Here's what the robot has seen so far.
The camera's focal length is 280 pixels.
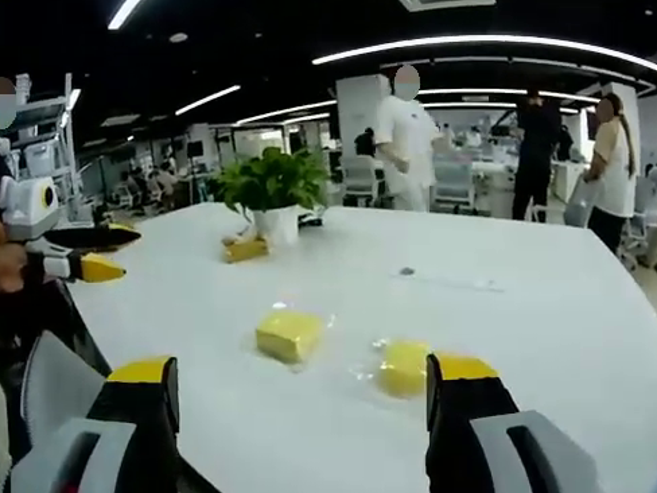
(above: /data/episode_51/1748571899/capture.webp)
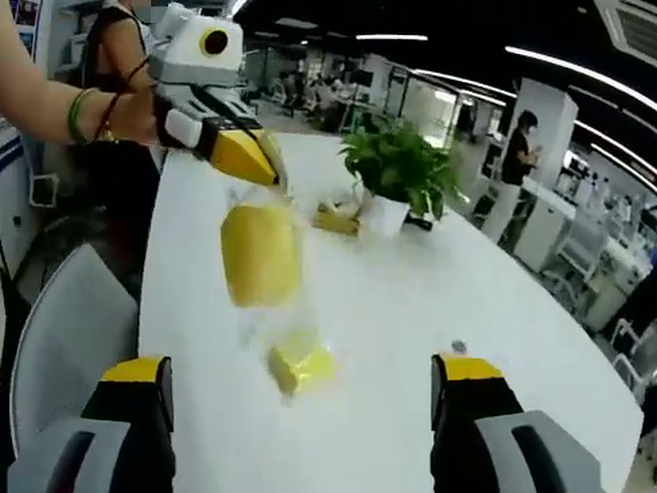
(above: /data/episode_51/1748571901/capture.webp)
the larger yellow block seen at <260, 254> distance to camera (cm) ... 18.0
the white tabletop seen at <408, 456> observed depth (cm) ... 33.2
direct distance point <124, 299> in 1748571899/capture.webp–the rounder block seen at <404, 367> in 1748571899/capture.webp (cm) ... 69.2
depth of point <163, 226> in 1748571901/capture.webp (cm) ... 66.4
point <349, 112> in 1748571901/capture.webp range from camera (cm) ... 519.2
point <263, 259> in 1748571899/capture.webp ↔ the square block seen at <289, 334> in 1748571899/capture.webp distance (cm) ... 44.1
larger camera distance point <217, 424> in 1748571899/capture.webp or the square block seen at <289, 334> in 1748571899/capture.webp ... square block seen at <289, 334> in 1748571899/capture.webp
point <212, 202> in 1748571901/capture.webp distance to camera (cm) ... 81.4
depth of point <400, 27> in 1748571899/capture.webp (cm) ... 288.0
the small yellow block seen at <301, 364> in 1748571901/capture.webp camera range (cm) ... 40.1
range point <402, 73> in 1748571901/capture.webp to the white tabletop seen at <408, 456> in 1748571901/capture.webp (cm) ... 630.9
